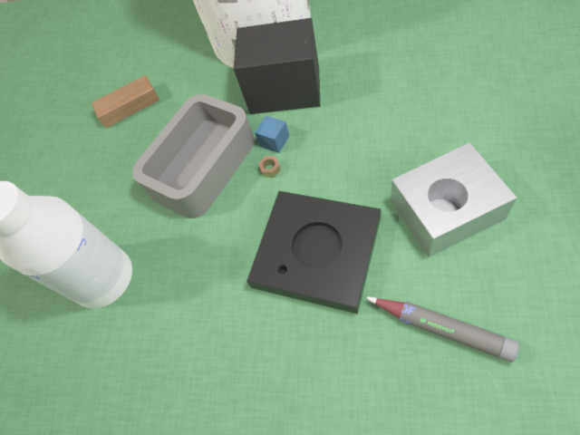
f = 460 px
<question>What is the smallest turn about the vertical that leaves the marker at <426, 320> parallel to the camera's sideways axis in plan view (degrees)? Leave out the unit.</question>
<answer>24</answer>
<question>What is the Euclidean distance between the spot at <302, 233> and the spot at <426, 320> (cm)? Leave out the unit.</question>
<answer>11</answer>
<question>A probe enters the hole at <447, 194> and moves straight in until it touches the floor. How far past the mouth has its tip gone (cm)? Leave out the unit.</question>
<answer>3</answer>
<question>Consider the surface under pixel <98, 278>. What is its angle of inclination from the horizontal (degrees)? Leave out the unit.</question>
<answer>90</answer>
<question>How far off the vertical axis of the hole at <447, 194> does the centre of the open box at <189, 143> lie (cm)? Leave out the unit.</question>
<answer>21</answer>
